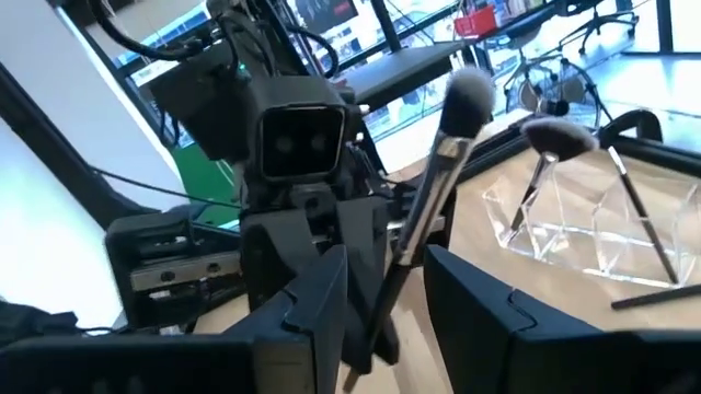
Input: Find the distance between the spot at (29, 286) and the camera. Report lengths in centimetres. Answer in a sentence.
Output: That's 208 cm.
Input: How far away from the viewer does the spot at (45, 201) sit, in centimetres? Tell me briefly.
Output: Roughly 236 cm.
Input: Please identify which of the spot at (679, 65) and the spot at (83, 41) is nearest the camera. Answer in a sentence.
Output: The spot at (679, 65) is in front.
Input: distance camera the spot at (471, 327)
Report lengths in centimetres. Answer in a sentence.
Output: The depth is 7 cm.
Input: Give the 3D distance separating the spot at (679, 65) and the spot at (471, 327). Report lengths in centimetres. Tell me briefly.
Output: roughly 324 cm
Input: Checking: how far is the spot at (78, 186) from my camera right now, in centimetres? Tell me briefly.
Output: Looks like 53 cm.
